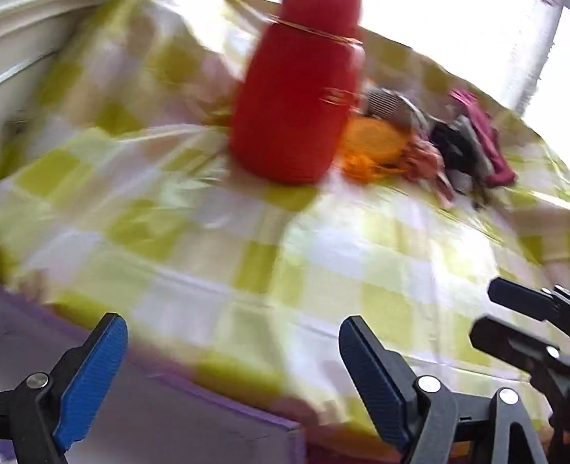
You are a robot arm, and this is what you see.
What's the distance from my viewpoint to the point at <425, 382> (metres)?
0.072 m

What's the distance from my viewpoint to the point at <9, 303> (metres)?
0.166 m

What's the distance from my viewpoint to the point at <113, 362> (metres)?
0.084 m

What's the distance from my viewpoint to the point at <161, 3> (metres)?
0.298 m

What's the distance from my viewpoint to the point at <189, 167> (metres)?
0.320 m

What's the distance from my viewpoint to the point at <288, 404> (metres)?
0.189 m

